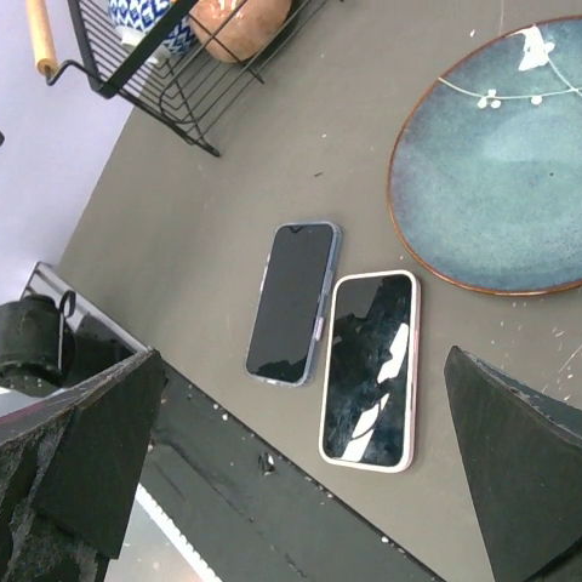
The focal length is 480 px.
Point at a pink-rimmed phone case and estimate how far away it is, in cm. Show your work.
Location: (371, 367)
Edges: (366, 470), (374, 273)
Size in pixels = √((374 − 366)² + (470 − 273)²) = 197 px
Physical size ≈ 15.0 cm
Depth = focal length × physical size / size in pixels = 480 × 15.0 / 197 = 36.5 cm
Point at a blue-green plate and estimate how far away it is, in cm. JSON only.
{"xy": [547, 159], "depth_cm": 33.3}
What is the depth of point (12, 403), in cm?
68.7
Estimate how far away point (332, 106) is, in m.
0.48
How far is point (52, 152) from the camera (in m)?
0.71
